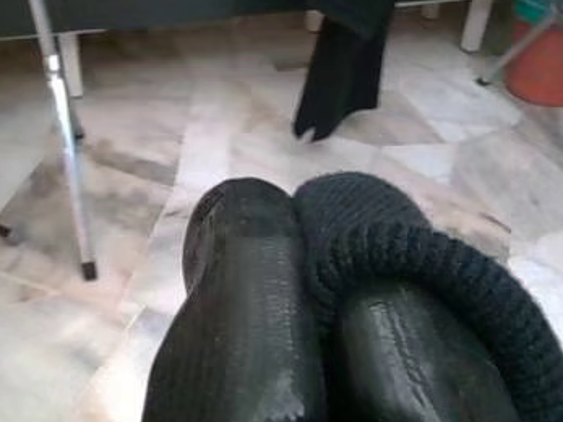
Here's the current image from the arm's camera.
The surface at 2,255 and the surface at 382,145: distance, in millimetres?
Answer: 767mm
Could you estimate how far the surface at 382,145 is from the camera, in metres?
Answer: 1.374m
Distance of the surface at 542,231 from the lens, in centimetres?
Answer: 120.4cm
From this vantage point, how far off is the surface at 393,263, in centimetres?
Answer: 6.8cm
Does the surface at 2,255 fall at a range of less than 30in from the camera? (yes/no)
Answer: no
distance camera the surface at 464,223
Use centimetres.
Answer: 121.0cm
